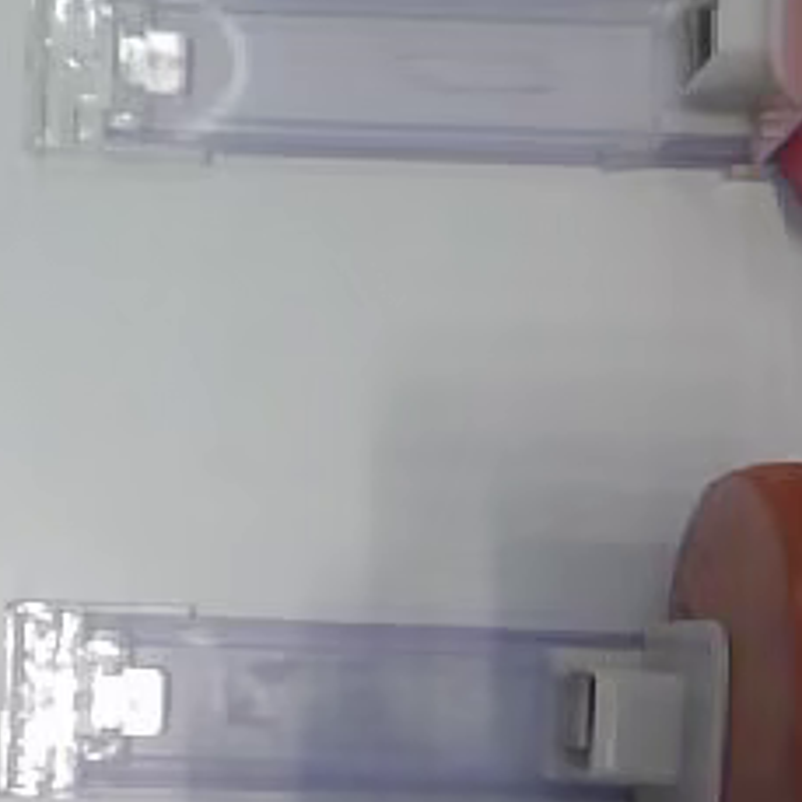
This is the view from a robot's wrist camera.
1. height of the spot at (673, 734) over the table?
1.8 inches
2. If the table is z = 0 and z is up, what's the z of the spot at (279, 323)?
0.0 inches
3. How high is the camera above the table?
13.5 inches
